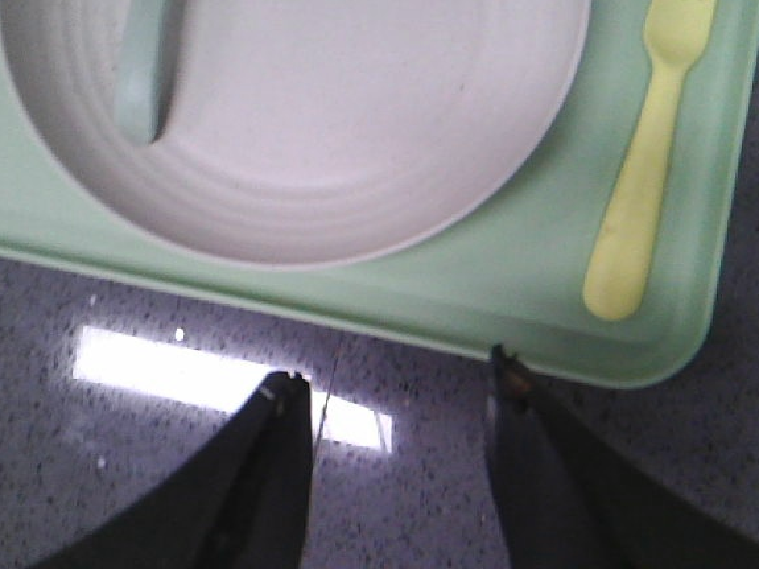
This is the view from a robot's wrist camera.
Query: If you cut the photo in half but wanted to keep the part of the rectangular light green tray at (498, 279), which half would you throw away, right or left?
Result: left
Query: Taking max over x of the image's centre point and the rectangular light green tray at (498, 279), which would be picked, the object or the centre?
Result: the object
